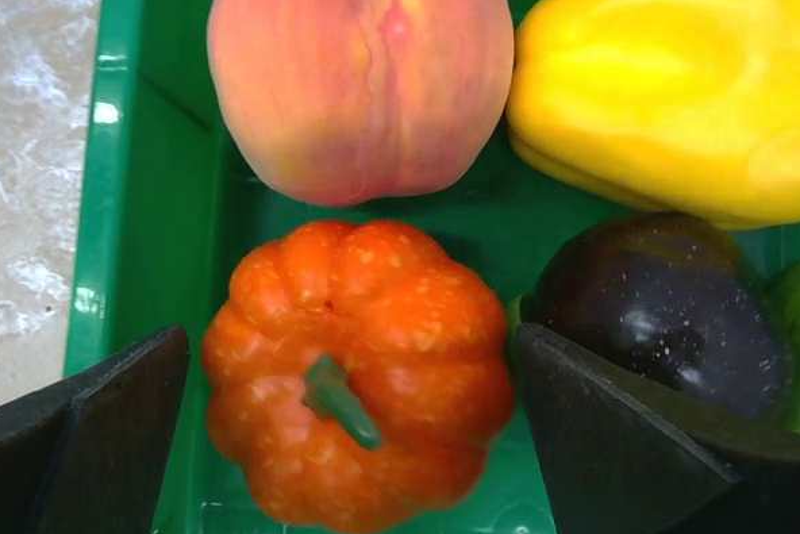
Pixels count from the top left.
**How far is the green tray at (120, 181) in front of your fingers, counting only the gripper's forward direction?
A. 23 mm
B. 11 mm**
A

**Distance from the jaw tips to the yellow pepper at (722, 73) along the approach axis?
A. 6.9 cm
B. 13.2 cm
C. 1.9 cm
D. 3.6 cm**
D

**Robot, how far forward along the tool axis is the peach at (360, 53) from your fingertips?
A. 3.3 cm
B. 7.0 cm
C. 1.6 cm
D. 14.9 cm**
A

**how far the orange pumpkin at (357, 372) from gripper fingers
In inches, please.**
0.7 in

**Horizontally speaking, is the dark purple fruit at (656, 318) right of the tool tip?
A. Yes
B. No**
A

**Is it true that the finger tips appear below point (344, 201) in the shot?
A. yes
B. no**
A

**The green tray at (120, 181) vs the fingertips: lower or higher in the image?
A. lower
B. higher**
B

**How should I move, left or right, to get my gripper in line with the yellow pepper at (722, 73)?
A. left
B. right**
B

